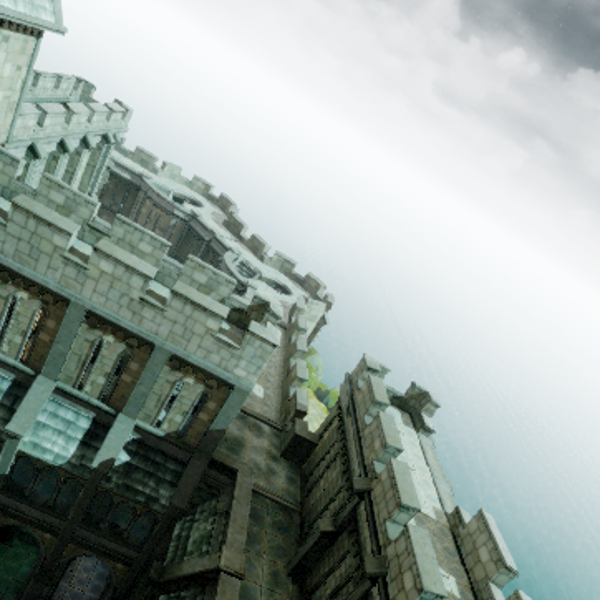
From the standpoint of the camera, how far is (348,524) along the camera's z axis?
17.0 m

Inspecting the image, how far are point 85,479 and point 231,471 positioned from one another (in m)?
5.60

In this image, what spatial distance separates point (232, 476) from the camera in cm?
2081

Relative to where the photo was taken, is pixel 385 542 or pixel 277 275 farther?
pixel 277 275

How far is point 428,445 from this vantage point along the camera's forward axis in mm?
22414

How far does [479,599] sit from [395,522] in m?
3.34

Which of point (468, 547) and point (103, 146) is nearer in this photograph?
point (468, 547)

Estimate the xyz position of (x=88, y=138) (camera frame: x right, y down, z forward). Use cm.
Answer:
(-1195, -881, 3125)

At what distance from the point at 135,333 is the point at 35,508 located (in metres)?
8.36

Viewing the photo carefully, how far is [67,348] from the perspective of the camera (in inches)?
733

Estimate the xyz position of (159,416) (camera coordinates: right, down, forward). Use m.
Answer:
(-5.97, 5.03, 21.80)

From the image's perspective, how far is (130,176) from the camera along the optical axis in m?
53.1

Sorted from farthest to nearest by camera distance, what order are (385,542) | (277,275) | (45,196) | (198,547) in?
(277,275)
(45,196)
(198,547)
(385,542)

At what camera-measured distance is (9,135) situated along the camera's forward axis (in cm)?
2282

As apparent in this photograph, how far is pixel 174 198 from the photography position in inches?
2345

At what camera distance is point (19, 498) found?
19.3 meters

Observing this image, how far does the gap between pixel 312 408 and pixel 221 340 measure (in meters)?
34.9

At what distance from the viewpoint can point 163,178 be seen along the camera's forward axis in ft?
188

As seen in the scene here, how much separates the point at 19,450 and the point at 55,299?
585cm

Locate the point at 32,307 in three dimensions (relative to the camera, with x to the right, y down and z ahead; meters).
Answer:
(-9.38, 0.35, 18.39)

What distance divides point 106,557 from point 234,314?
11.3 meters

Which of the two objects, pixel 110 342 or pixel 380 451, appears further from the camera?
pixel 110 342

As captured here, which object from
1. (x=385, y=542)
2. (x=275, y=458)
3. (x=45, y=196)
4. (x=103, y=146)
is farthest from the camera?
(x=103, y=146)
